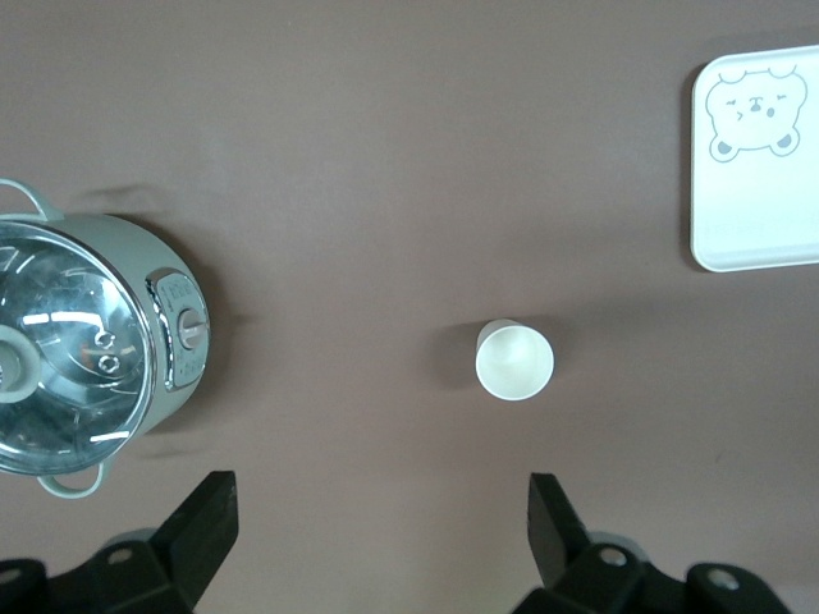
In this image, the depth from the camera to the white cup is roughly 51.6 cm.
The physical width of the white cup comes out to 7.7 cm.
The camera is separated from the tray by 51.5 cm.
